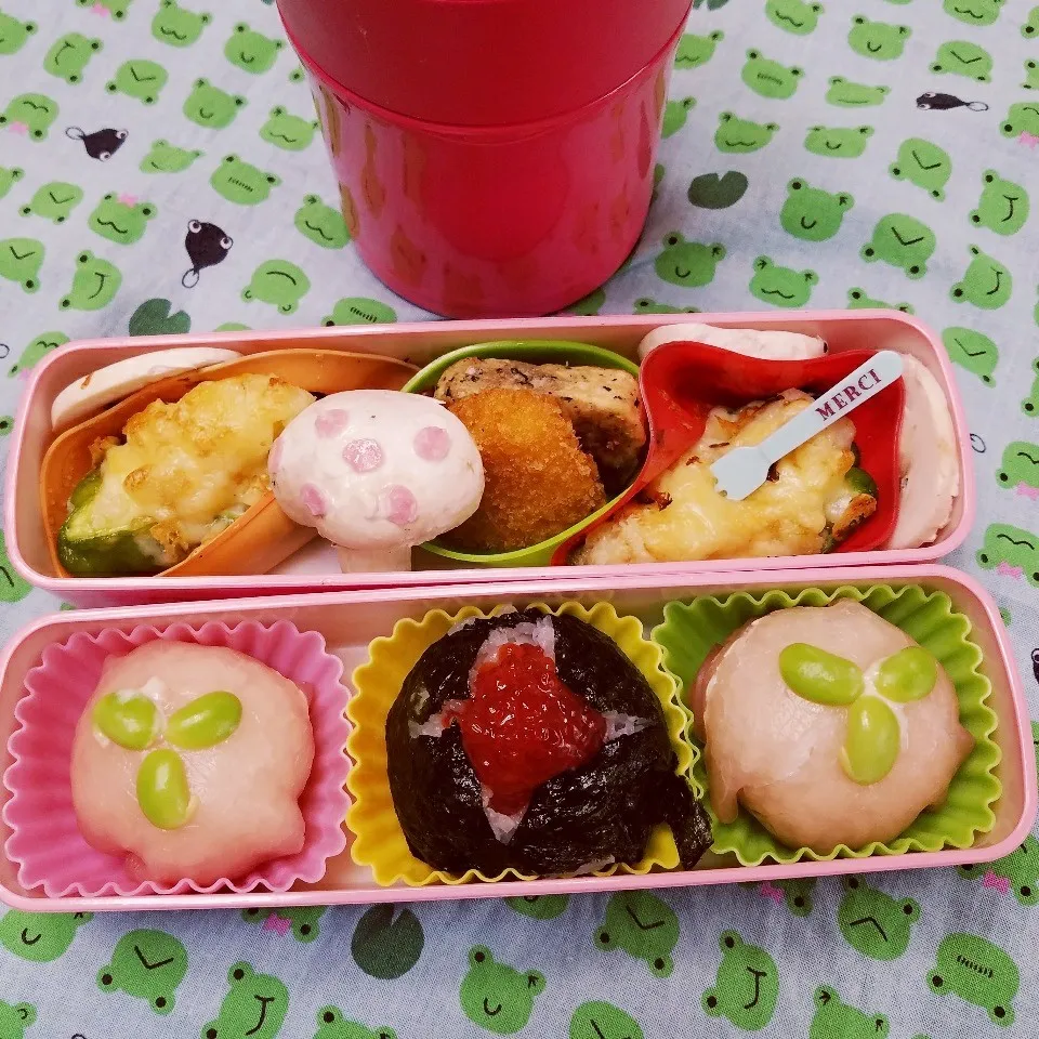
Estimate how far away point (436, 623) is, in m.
0.217
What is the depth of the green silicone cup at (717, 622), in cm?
21.9
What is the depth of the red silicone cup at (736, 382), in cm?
23.3
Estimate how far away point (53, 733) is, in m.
0.217
